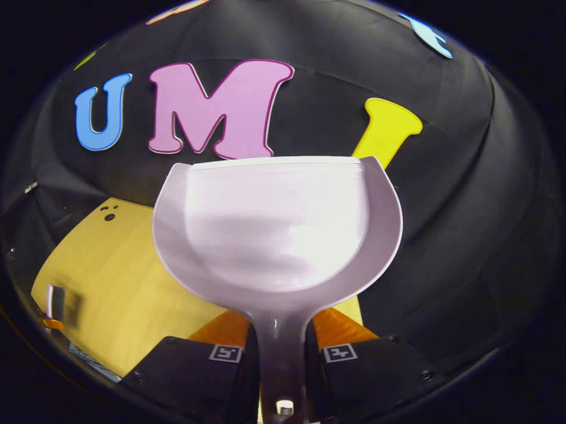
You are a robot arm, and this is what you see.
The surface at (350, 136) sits 267 mm from the camera.
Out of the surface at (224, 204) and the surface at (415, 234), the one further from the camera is the surface at (415, 234).
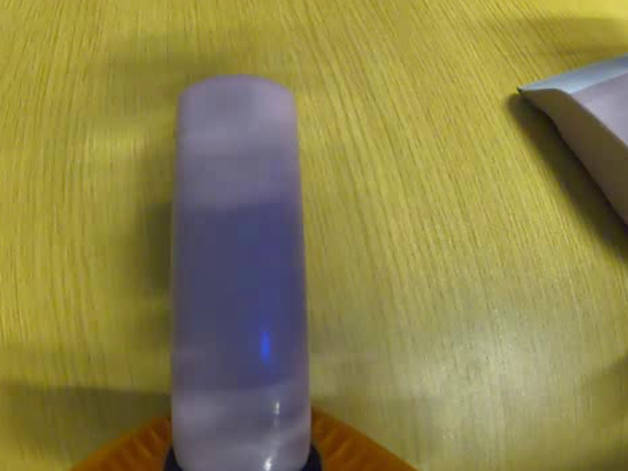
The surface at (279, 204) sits 116 mm from the camera.
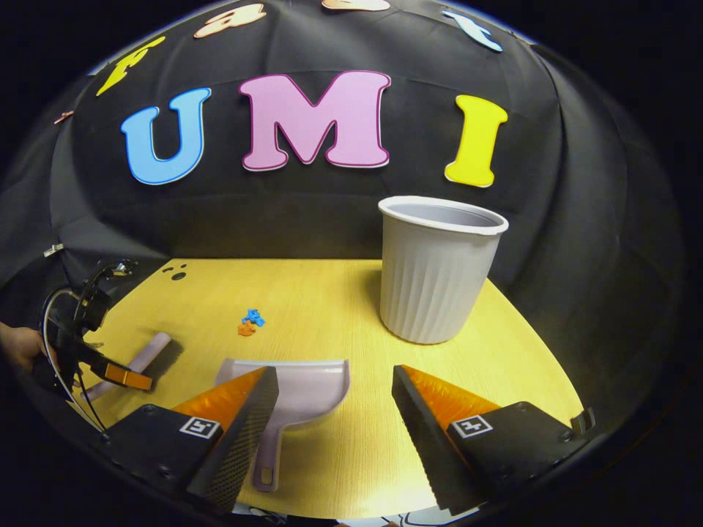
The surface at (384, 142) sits 497 mm from the camera.
